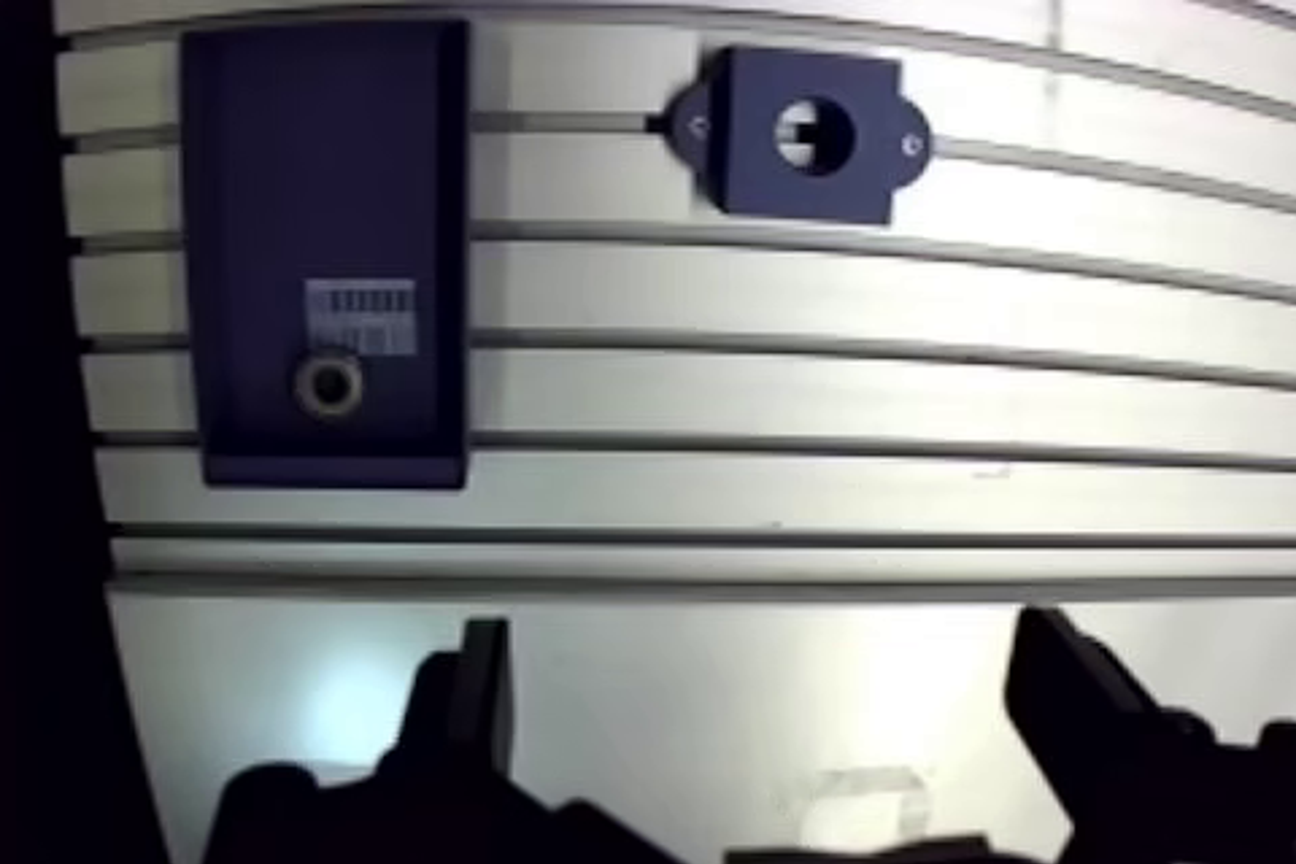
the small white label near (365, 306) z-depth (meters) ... 0.456
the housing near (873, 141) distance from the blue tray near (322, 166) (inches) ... 9.5
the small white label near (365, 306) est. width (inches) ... 1.4
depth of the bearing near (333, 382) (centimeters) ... 46.8
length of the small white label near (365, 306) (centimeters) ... 5.2
